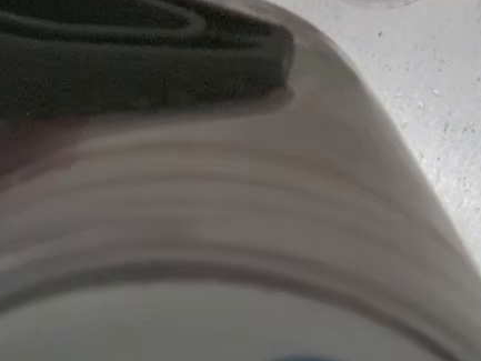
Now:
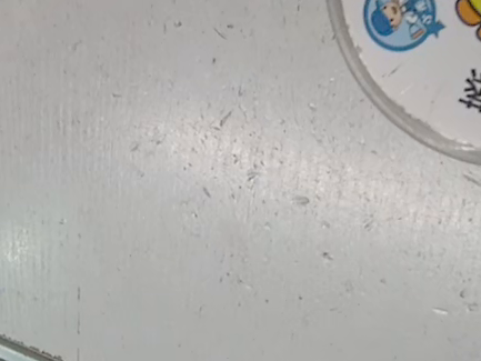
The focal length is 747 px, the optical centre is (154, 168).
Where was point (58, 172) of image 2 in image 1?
[426, 169]
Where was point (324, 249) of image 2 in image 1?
out of view
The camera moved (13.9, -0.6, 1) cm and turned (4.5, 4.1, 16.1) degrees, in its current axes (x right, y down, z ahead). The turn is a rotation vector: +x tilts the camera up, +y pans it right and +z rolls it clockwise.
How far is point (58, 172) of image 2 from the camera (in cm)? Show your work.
In image 1: (426, 169)
Lens distortion: small
Without the rotation = (426, 169) rotated by (-4.5, -4.1, -16.1) degrees = (365, 160)
Disparity in x = 365 - 58 = 307 px
Pixels from centre = 365 - 154 = 211 px
Depth = (focal length · move right - pixels from centre · move ahead) / disparity = (747 · 13.9 - 211 · 1) / 307 = (10383.3 - 211) / 307 = 10172.3 / 307 = 33.1 cm
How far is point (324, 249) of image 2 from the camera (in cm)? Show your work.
In image 1: out of view, so can't triangulate
Estimated depth ≈ 28.5 cm
